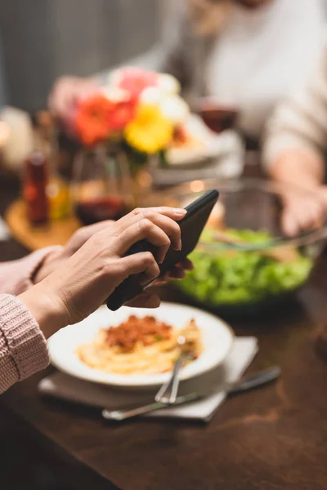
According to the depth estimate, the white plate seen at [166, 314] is 1.37 meters from the camera.
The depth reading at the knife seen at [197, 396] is 1.21 meters.
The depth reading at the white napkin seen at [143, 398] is 1.22 meters.
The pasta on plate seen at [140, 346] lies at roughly 1.25 meters from the camera.
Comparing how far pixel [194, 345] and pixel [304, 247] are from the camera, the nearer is pixel [194, 345].
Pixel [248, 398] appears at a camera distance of 1.23 meters.
